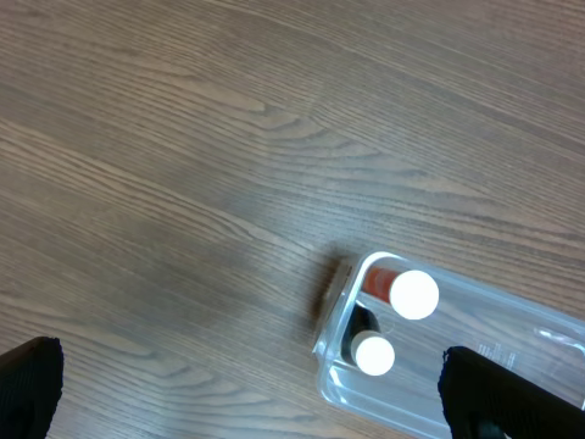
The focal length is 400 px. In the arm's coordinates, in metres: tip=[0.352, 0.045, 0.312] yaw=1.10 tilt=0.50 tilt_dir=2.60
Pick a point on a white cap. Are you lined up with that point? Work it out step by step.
White cap: pixel (414, 287)
Where the gripper would land: (237, 265)
Gap right in the image ≈ 0.124 m
Gap up in the image ≈ -0.003 m
Image right, in the arm's axes = (cos(yaw), sin(yaw)) = (cos(1.10), sin(1.10)) = (0.454, 0.891)
Image up, in the arm's axes = (-sin(yaw), cos(yaw)) = (-0.891, 0.454)
Move = gap right × image right + gap up × image up = 0.124 × (0.454, 0.891) + (-0.003) × (-0.891, 0.454) = (0.059, 0.109) m
New position = tip + move = (0.352, 0.045) + (0.059, 0.109) = (0.411, 0.154) m
Length of the move = √(0.059² + 0.109²) = 0.124 m
Lined up (within 0.02 m)? 0.124 ≥ 0.02, so no
